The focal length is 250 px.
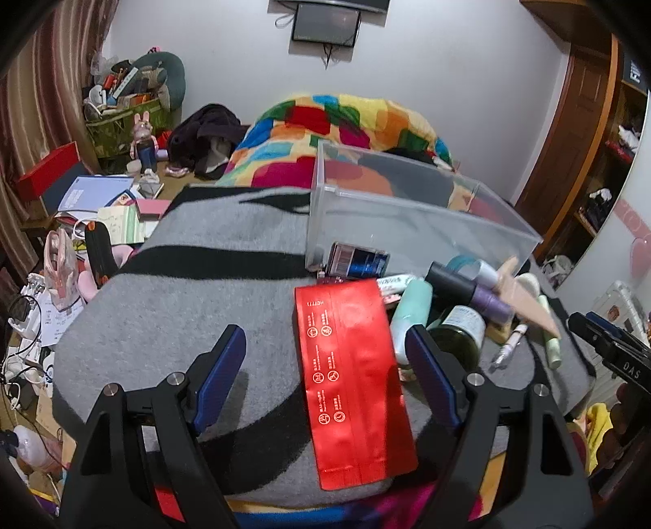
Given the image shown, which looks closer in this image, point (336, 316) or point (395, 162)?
point (336, 316)

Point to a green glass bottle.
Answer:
[456, 338]

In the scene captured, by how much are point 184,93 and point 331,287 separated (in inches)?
73.90

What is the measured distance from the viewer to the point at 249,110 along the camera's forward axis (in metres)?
1.468

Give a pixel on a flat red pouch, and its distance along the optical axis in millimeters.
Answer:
(354, 379), 126 millimeters

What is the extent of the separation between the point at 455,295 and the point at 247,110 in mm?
1813

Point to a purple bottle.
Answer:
(488, 299)

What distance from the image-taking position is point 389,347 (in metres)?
0.136

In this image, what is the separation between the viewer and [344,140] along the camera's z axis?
0.774 m

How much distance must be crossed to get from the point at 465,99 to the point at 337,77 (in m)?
0.989

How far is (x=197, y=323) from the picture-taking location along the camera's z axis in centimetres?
15.1

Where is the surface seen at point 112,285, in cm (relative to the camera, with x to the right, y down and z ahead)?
(-17.4, 1.8, 14.8)

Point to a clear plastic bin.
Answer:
[407, 212]

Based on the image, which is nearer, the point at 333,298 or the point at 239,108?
the point at 333,298

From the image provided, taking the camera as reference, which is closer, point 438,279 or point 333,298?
point 333,298

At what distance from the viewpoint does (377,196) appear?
0.586ft

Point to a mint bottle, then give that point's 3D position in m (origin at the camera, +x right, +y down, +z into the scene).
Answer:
(411, 313), at (0.060, 0.036, 0.166)

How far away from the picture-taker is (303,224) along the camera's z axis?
0.884 feet

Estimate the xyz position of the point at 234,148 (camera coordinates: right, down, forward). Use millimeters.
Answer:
(-339, -425, 820)

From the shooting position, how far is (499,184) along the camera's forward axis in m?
1.928

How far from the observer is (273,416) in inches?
4.51

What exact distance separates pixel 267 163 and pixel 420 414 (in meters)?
0.548
